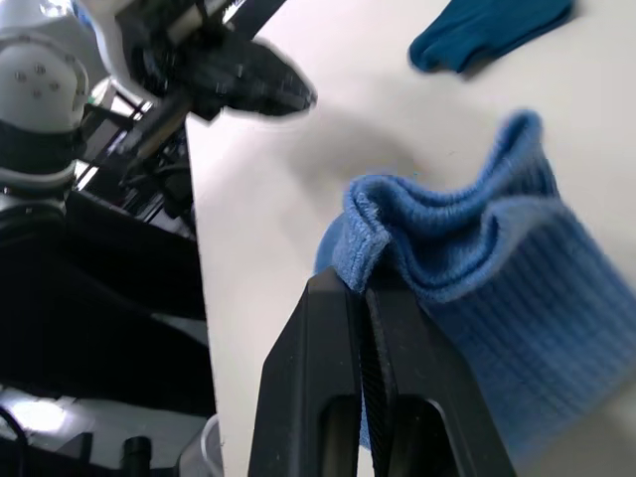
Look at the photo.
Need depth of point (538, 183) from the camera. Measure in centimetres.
Approx. 8.9 centimetres

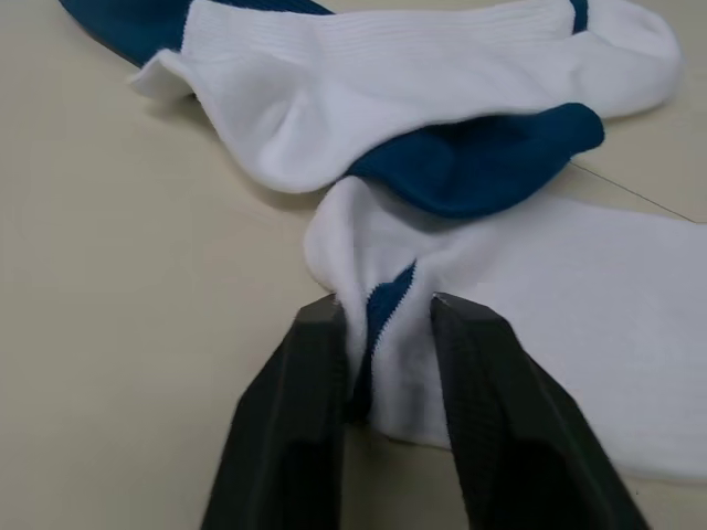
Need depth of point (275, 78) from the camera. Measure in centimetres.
Approx. 13.6 centimetres

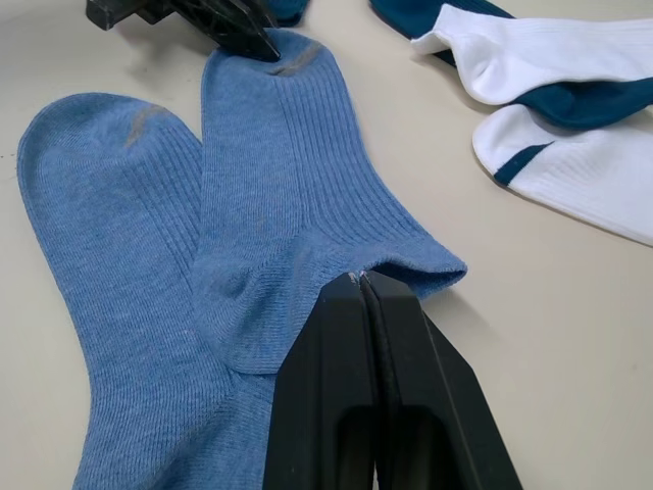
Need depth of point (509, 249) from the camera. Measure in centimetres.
Approx. 17.5 centimetres

